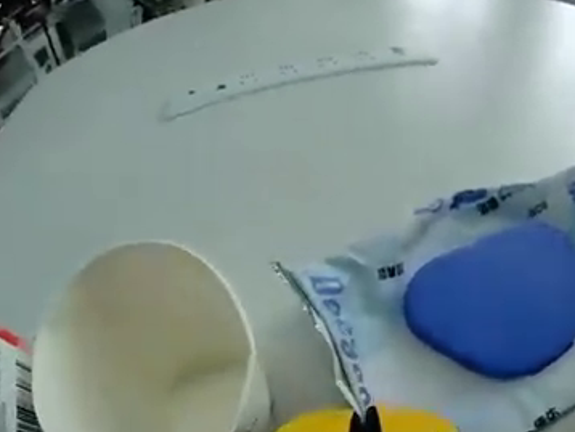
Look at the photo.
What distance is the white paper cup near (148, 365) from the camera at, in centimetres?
Roughly 12.6cm.

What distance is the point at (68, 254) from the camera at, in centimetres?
Roughly 21.8cm.

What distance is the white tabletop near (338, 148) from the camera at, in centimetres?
Roughly 23.7cm.

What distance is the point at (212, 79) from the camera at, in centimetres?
Roughly 35.3cm.

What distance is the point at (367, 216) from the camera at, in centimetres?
Roughly 19.3cm.

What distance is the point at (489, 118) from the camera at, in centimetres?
Roughly 24.8cm.

